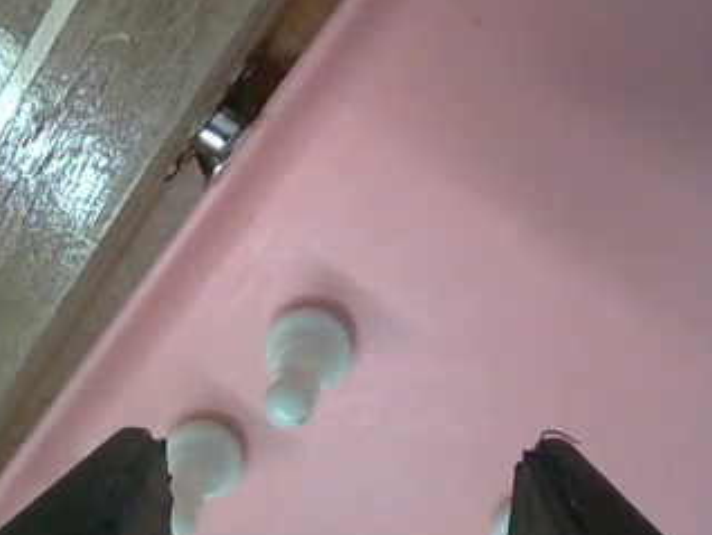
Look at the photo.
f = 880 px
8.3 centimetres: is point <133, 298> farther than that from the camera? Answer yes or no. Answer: yes
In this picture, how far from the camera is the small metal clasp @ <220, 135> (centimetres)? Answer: ~14 centimetres
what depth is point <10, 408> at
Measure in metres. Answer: ~0.15 metres
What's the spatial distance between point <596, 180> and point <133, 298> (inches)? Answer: ~3 inches
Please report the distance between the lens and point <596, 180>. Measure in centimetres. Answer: ~14 centimetres
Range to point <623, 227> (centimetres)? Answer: ~15 centimetres
